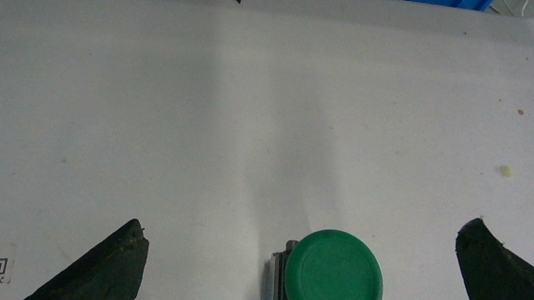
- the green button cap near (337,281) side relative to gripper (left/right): Right
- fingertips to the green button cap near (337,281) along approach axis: 2 cm
